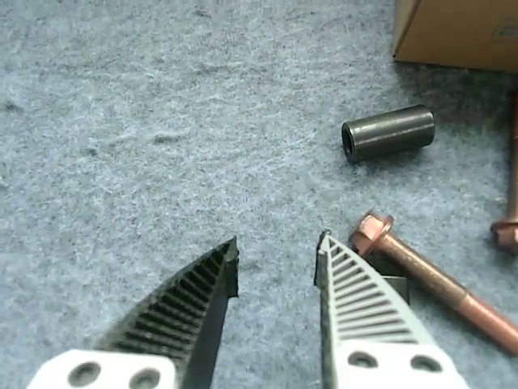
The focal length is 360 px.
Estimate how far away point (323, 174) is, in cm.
16.2
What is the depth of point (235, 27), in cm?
19.0
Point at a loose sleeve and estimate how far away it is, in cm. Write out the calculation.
Pixel: (388, 132)
Edges: (384, 112), (393, 153)
Size in pixels = sqrt((393 - 384)^2 + (153 - 112)^2) = 42 px
Actual size ≈ 1.7 cm
Depth = focal length * actual size / size in pixels = 360 * 1.7 / 42 = 14.6 cm
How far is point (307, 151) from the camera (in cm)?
16.6
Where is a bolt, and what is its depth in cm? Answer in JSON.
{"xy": [437, 284], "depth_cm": 13.6}
